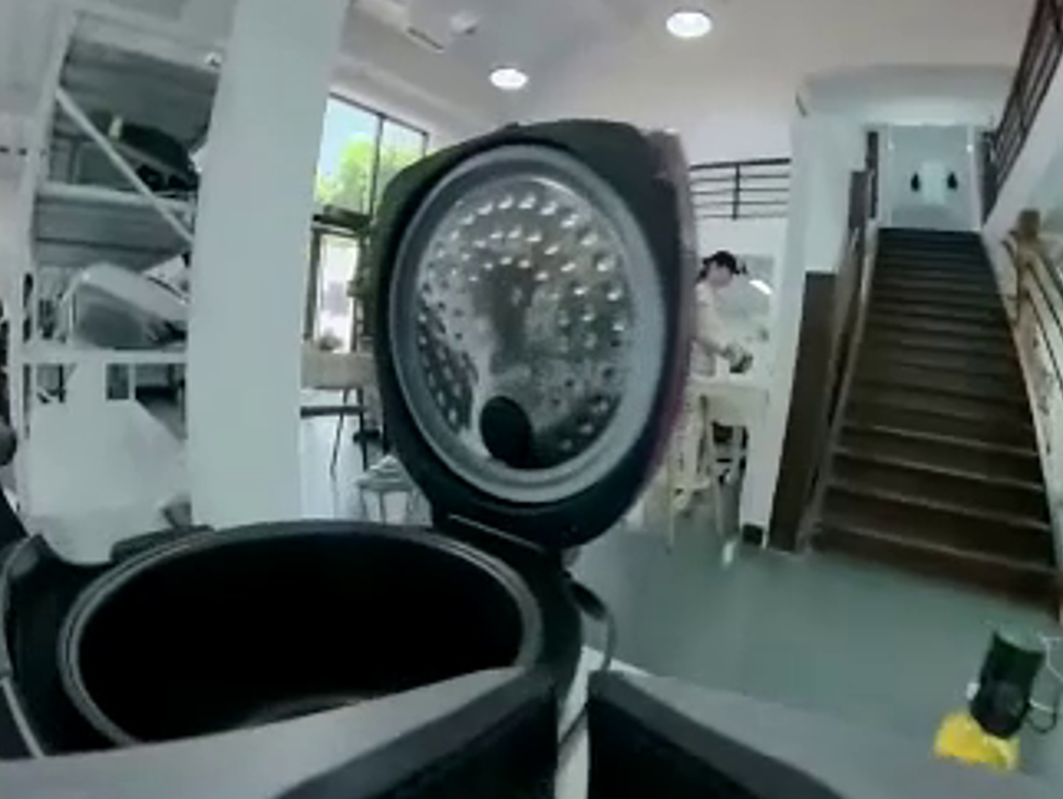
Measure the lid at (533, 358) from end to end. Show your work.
True size ~ 26.3 cm
Edge pixels: (533, 127), (533, 543)
Apparent size = 543 - 127 = 416 px
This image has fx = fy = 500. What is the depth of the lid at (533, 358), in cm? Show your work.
Distance from the camera = focal length * true size / apparent size = 500 * 26.3 / 416 = 31.6 cm
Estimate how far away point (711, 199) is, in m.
5.520
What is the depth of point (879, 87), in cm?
422.7
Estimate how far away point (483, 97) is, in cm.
604.4
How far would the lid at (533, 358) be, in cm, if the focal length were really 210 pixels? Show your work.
Distance from the camera = focal length * true size / apparent size = 210 * 26.3 / 416 = 13.3 cm
